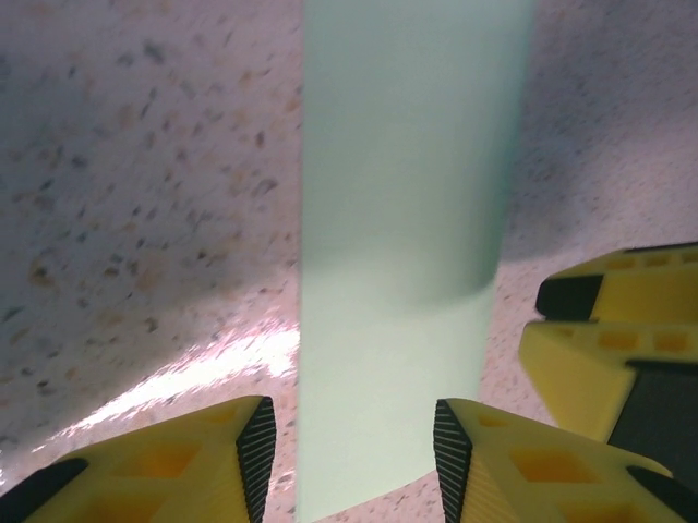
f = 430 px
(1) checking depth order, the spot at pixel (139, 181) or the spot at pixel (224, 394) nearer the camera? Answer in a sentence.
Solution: Looking at the spot at pixel (139, 181) and the spot at pixel (224, 394), the camera sits closer to the spot at pixel (139, 181).
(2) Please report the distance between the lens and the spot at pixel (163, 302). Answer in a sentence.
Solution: The scene depth at the spot at pixel (163, 302) is 102 mm.
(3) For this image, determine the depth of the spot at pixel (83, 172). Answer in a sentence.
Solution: The camera is separated from the spot at pixel (83, 172) by 86 mm.
